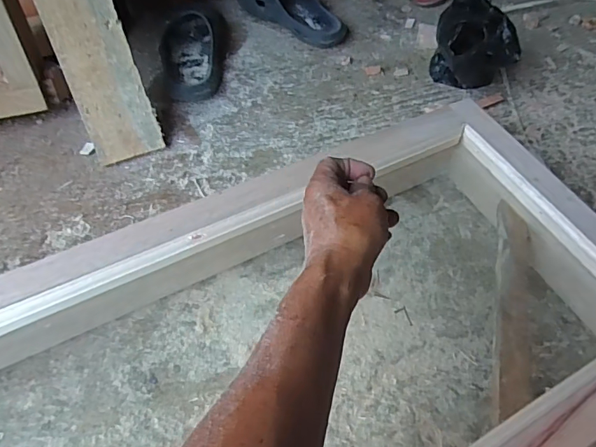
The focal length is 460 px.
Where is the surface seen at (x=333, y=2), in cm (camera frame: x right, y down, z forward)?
(8.2, -50.3, 105.0)

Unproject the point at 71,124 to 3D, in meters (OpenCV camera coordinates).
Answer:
(-0.394, -0.173, 0.815)

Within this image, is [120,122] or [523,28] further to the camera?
[523,28]

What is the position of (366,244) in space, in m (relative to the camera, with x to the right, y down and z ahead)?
(0.050, 0.015, 0.330)

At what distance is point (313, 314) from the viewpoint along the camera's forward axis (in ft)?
0.928

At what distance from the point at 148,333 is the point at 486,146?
52.0cm

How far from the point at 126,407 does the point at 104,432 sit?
0.033 meters

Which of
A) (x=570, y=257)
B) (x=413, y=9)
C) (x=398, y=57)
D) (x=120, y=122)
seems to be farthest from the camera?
(x=413, y=9)

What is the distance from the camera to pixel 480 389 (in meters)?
0.556

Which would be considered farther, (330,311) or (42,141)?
(42,141)

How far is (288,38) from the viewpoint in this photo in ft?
3.186

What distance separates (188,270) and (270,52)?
56.0 cm

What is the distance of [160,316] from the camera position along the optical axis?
0.602 meters

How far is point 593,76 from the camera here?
91.6 centimetres

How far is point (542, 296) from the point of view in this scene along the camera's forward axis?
0.631 meters

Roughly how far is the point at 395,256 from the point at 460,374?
180 millimetres

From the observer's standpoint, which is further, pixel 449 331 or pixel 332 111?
pixel 332 111

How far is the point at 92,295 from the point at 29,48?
19.48 inches

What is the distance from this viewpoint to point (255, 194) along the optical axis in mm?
577

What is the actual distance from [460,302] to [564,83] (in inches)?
22.46

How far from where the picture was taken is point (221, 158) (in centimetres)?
77.0

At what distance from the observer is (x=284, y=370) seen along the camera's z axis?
25.3 centimetres

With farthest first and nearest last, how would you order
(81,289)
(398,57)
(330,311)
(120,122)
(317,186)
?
(398,57), (120,122), (81,289), (317,186), (330,311)
